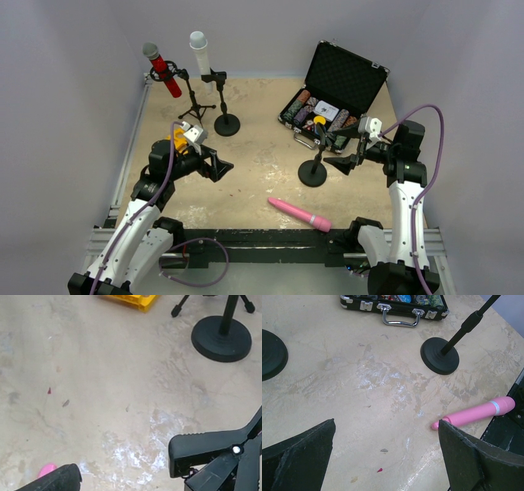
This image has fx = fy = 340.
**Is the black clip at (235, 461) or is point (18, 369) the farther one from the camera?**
point (18, 369)

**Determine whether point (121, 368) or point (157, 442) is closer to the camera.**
point (157, 442)

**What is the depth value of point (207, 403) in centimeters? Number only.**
51.8

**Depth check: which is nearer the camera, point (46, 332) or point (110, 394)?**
point (110, 394)

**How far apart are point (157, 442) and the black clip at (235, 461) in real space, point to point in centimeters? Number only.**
32.5

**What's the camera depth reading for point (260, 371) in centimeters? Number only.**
56.2

